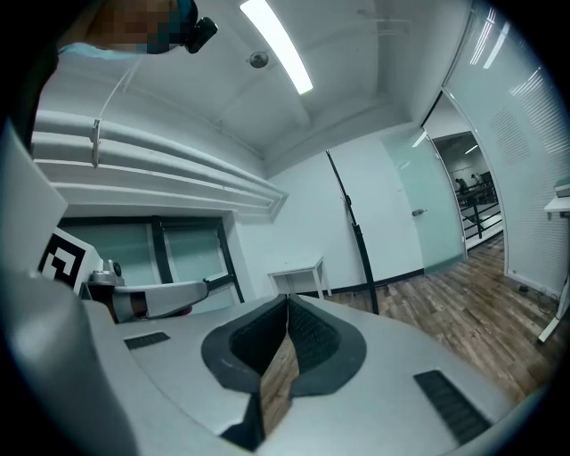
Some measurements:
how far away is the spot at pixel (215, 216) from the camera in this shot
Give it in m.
around 1.90m
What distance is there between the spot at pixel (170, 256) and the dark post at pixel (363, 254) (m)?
around 1.91m
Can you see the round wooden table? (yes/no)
no
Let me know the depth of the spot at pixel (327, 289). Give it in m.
around 2.32m
